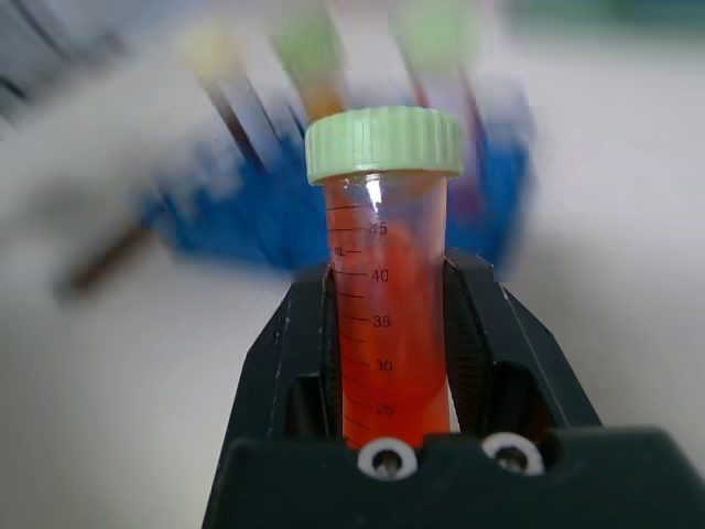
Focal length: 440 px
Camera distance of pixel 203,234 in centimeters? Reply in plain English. Pixel 203,234 sits 27.0 cm from the camera.
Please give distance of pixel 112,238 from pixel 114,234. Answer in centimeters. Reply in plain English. As the crow flies, pixel 112,238 to pixel 114,234 is 0.6 cm.
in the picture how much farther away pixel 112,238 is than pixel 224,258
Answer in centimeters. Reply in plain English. With pixel 224,258 set to zero depth, pixel 112,238 sits at 6.3 cm.
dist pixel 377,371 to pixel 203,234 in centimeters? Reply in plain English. The estimated distance from pixel 203,234 to pixel 377,371 is 20.6 cm.
